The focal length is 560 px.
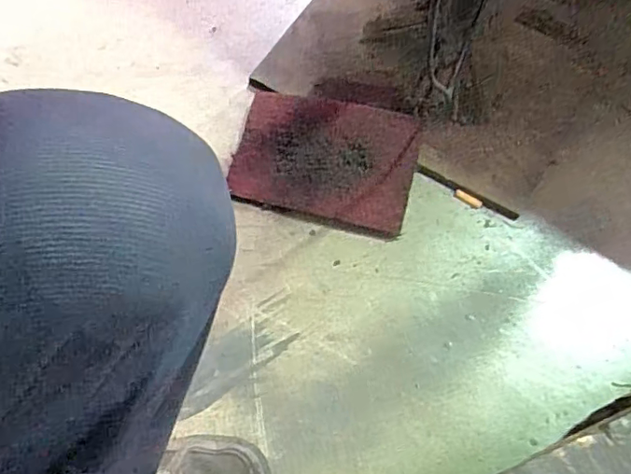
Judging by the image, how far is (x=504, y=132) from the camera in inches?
28.26

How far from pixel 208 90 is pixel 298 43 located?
0.141m

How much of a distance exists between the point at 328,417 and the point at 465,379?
0.154 meters

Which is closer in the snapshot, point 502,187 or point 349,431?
point 349,431

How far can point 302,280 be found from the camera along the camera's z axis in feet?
2.168

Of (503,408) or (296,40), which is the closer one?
(503,408)

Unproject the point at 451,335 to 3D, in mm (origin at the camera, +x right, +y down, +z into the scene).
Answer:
(152, 110, 628)

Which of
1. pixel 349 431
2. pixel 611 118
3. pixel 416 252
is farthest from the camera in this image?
pixel 611 118

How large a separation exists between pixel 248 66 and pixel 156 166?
0.576m

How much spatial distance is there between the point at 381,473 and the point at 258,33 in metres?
0.611

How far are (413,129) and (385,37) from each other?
16.8cm

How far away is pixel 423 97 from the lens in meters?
0.720

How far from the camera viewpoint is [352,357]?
62.5 cm

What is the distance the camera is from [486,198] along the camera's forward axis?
69.2cm

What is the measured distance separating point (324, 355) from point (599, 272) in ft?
1.098

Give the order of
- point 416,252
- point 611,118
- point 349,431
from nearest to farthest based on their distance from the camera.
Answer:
1. point 349,431
2. point 416,252
3. point 611,118

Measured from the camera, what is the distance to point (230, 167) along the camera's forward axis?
2.359 ft

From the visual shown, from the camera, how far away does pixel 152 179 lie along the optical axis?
0.248 meters

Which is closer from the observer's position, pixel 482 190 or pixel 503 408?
pixel 503 408

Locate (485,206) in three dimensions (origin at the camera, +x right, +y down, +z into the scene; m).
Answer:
(0.209, -0.037, 0.691)

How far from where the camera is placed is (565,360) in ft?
1.989

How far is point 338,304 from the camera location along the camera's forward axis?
0.647 meters

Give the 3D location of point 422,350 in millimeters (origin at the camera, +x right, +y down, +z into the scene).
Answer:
(119, 126, 625)
